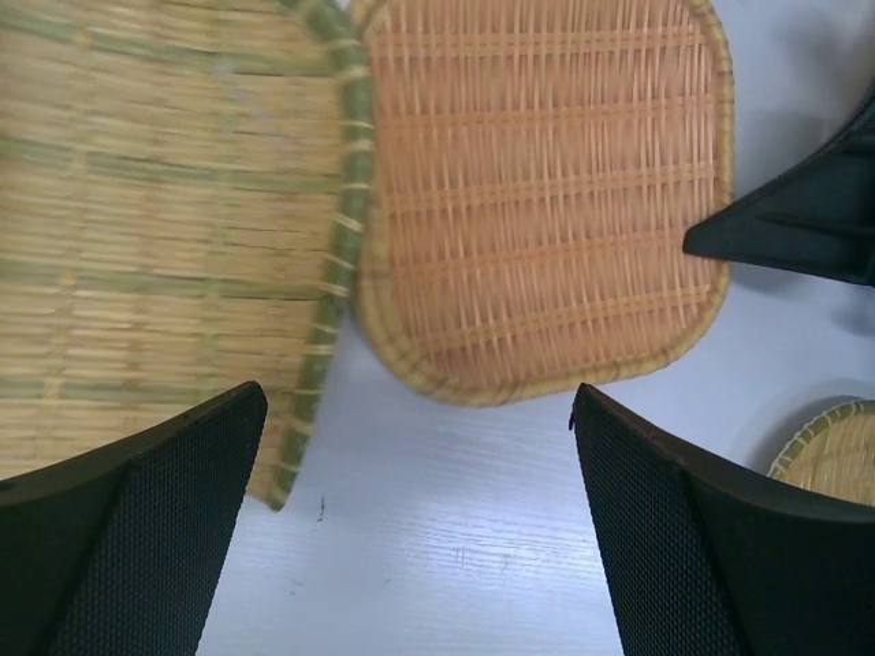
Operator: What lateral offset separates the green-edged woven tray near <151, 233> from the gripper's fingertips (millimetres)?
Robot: 107 millimetres to the left
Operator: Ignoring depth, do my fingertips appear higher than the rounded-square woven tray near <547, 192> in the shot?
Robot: no
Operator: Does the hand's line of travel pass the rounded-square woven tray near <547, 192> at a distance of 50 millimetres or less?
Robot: no
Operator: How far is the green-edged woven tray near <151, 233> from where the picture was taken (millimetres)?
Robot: 210 millimetres
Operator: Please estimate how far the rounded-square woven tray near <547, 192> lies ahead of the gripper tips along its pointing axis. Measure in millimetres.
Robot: 134 millimetres
